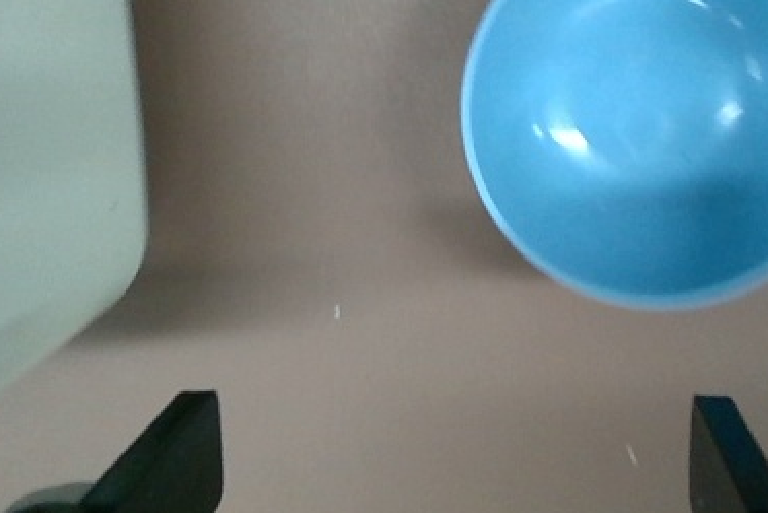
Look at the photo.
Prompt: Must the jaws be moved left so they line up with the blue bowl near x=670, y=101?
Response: No.

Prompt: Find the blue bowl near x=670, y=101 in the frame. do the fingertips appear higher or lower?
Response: Lower.

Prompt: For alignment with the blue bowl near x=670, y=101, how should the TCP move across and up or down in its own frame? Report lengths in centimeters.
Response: Right: 7.3 cm, then up: 6.4 cm.

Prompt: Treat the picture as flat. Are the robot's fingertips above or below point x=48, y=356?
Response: Below.

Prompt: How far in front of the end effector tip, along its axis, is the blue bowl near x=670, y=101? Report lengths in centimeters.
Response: 14.8 cm.

